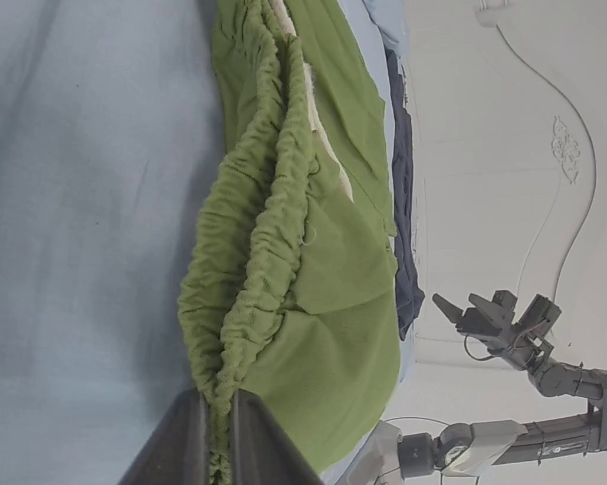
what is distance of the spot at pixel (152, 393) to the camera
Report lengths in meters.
About 0.095 metres.
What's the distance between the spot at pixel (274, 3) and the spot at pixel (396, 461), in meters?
About 0.674 metres.
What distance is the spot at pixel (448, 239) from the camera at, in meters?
About 1.014 metres.
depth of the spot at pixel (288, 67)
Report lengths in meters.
About 0.118 metres.
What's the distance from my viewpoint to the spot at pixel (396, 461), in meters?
About 0.509 metres.
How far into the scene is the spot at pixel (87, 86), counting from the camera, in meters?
About 0.071 metres.
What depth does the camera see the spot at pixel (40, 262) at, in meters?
About 0.061 metres.
